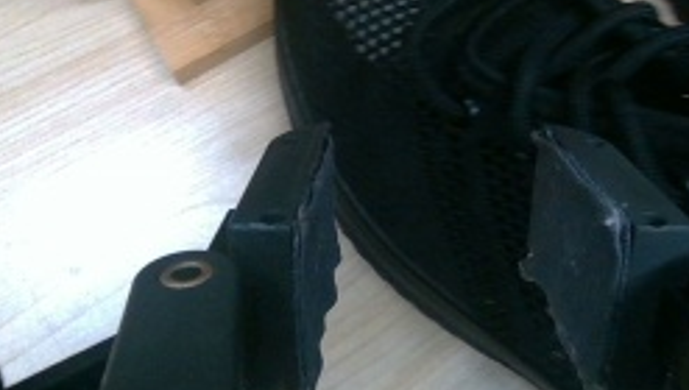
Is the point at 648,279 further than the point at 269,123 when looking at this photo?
No

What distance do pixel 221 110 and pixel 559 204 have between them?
0.507 ft

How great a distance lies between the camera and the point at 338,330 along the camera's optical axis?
0.196 m

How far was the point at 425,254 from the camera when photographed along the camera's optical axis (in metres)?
0.168

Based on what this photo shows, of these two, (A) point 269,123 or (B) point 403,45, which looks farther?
(A) point 269,123

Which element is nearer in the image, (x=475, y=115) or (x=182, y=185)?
(x=475, y=115)

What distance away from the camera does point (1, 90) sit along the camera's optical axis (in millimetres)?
228

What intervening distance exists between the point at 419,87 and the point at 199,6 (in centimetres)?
11.2

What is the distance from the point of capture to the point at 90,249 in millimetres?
208

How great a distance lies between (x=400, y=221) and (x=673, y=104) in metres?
0.076

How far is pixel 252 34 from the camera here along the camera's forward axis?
0.732ft

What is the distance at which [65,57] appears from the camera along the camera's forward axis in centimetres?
23.1

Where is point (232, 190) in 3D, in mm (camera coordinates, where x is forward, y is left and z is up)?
(212, 38, 2)

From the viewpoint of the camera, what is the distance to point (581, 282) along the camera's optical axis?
8.4 cm

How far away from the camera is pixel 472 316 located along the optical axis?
0.542 feet

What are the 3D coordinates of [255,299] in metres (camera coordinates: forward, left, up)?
(0.079, 0.011, -0.013)

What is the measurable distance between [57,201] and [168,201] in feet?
0.126
